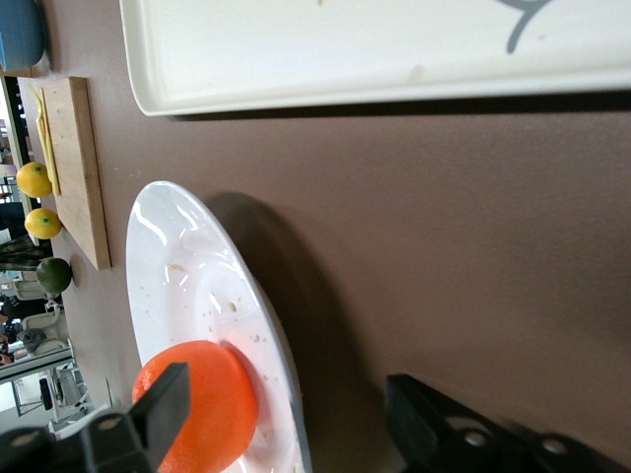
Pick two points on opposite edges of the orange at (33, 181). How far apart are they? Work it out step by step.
Real size ≈ 6.6 cm
Edges: (27, 163), (38, 196)
Size in the image = √((38 − 27)² + (196 − 163)²) = 35 px
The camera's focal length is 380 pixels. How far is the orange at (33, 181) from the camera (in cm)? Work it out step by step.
Depth = focal length × real size / size in the image = 380 × 6.6 / 35 = 71.7 cm
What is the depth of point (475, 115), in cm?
10.1
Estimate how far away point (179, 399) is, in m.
0.14
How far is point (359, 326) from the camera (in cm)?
15.0
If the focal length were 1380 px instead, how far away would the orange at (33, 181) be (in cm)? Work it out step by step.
Depth = focal length × real size / size in the image = 1380 × 6.6 / 35 = 260.2 cm
